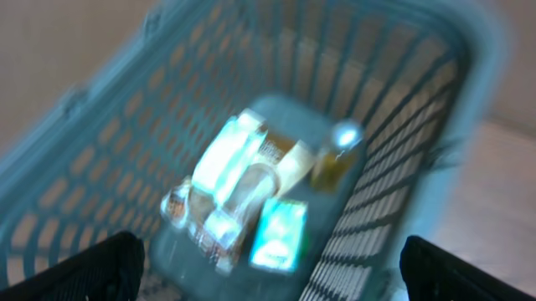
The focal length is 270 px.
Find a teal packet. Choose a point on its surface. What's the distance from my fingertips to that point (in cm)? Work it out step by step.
Where the fingertips would meet: pixel (266, 247), depth ~ 9.5 cm
Teal packet: pixel (274, 256), depth ~ 30.1 cm
Ahead = object depth - fingertip depth = 30.1 - 9.5 = 20.6 cm
Right of the fingertips ~ 0.7 cm
Down from the fingertips ~ 8.3 cm
Straight-line distance = sqrt(ahead**2 + right**2 + down**2) = sqrt(20.6**2 + 0.7**2 + 8.3**2) = 22.2 cm
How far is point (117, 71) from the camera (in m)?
0.247
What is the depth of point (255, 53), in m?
0.419
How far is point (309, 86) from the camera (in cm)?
44.2
